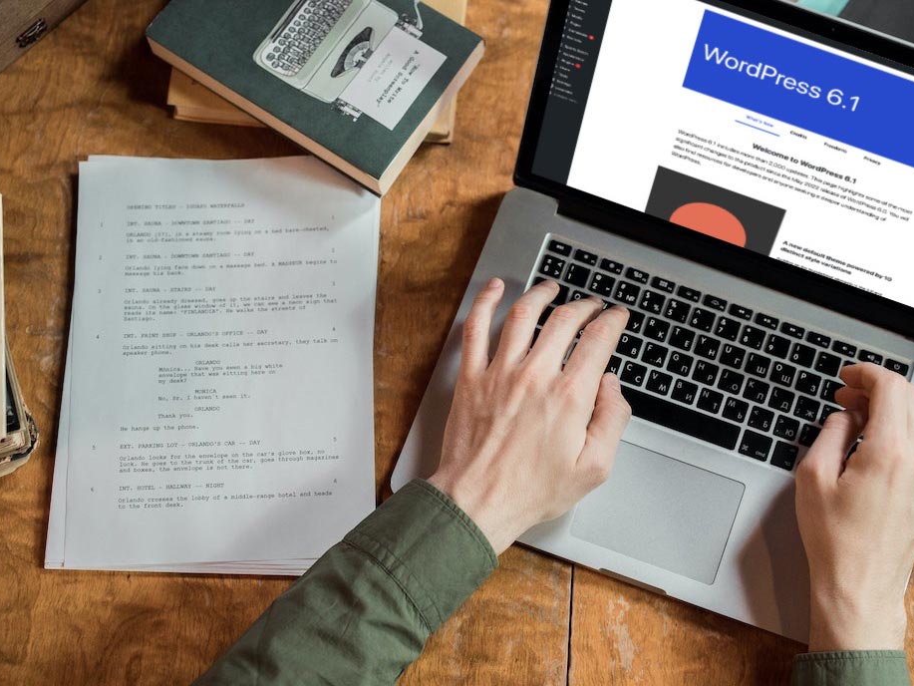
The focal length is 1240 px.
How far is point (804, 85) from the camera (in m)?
0.775
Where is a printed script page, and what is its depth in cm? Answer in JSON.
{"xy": [218, 364], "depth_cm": 87.2}
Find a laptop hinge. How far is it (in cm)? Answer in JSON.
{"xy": [754, 275], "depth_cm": 87.0}
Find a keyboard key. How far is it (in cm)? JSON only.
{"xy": [683, 420], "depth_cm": 84.9}
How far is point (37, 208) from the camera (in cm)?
90.0
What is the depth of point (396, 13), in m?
0.901
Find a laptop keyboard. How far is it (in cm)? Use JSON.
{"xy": [711, 358], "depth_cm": 85.6}
